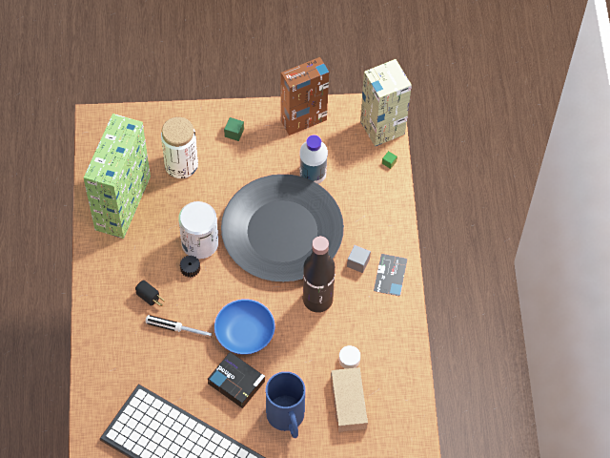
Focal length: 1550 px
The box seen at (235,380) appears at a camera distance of 2.95m.
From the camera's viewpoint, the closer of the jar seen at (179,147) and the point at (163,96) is the jar seen at (179,147).
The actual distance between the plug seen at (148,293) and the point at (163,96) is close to 1.35m.
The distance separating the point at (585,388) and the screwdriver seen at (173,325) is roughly 0.88m.
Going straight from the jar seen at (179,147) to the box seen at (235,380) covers 0.48m.
